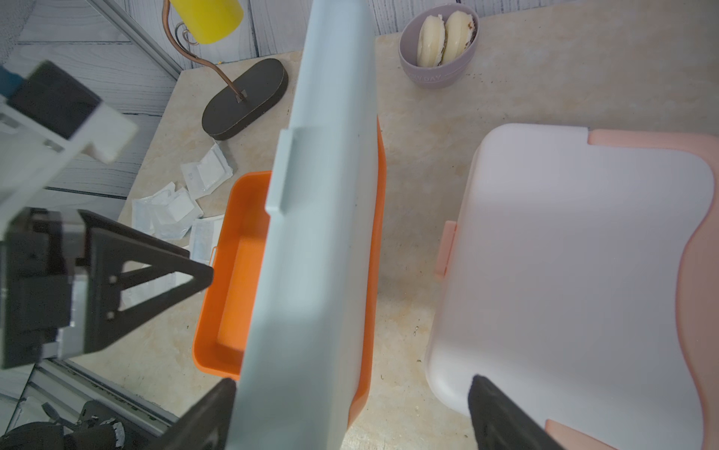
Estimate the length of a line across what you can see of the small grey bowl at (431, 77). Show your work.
Actual span ≈ 11.1 cm
Edges: (399, 46), (476, 46)
Span in pixels = 476 − 399 = 77 px
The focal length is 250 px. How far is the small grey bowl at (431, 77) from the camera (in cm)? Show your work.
Distance = focal length × actual span / span in pixels = 250 × 11.1 / 77 = 36.0 cm
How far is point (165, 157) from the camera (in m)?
0.601
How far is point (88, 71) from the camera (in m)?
0.565
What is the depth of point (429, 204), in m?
0.362
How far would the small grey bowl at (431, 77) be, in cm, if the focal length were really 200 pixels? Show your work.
Distance = focal length × actual span / span in pixels = 200 × 11.1 / 77 = 28.8 cm
